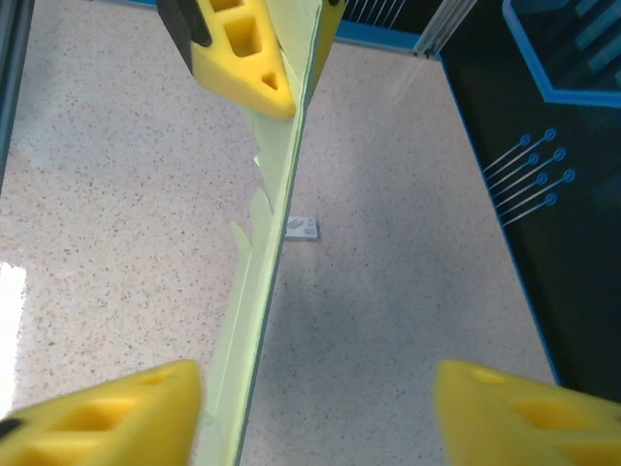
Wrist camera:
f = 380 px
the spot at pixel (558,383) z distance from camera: 55.8 cm.
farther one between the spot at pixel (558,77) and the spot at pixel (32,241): The spot at pixel (558,77).
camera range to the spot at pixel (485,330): 54.8 cm.
